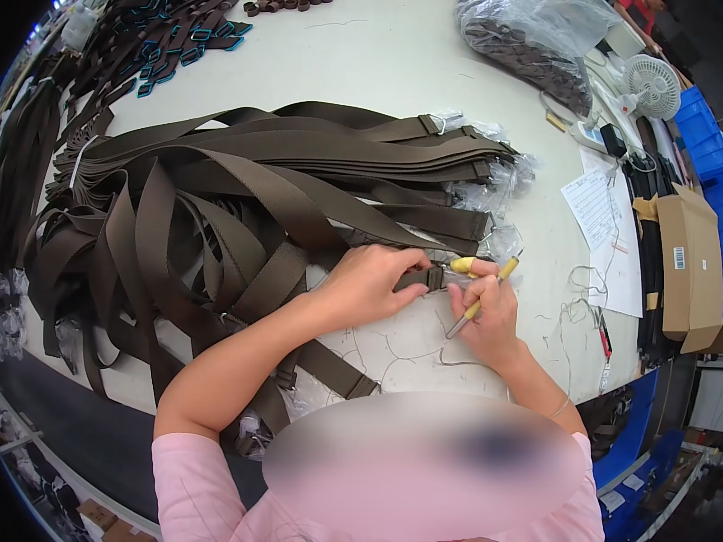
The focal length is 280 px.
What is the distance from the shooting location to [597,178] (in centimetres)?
43.1

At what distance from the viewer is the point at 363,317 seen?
0.277 metres

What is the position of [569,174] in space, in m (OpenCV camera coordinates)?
(0.417, -0.199, 0.421)

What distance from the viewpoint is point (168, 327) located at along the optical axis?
307 millimetres

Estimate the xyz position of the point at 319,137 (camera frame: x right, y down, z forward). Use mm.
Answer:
(-57, -170, 325)

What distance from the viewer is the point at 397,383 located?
32.8cm

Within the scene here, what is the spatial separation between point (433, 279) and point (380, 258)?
8.5 centimetres

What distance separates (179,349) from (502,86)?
74.6 centimetres

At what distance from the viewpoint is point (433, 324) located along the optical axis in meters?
0.346

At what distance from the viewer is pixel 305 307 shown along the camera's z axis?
10.78 inches

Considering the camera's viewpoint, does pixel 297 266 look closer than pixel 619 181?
Yes

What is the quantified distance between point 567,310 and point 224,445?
559 mm

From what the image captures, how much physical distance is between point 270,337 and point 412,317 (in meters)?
0.176

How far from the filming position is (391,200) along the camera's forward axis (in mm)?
358

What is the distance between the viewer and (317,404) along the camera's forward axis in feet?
0.994

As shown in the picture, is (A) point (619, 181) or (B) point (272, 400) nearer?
(B) point (272, 400)

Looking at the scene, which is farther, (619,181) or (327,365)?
(619,181)

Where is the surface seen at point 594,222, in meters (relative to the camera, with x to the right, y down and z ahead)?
(0.469, -0.100, 0.408)

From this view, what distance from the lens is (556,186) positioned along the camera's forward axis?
41.1 centimetres

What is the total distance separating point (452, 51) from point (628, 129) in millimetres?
632

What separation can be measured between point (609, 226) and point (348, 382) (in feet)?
1.978
